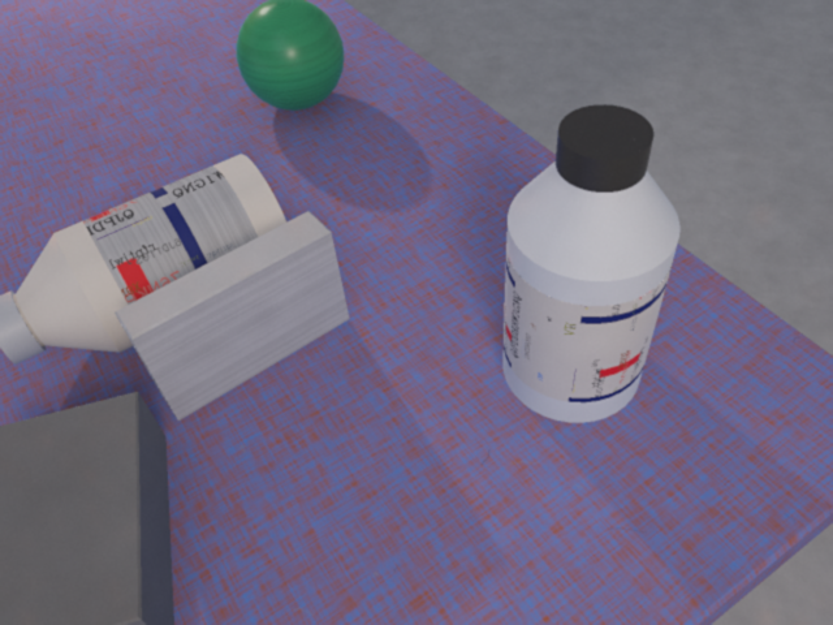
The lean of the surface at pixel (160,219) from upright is 73 degrees.
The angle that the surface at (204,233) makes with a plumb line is 45 degrees.
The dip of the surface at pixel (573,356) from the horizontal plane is 90 degrees.
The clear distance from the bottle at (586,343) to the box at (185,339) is 0.08 m.
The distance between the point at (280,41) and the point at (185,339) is 0.21 m.
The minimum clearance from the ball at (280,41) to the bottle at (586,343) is 0.20 m.
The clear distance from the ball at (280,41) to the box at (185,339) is 0.15 m.
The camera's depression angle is 49 degrees.
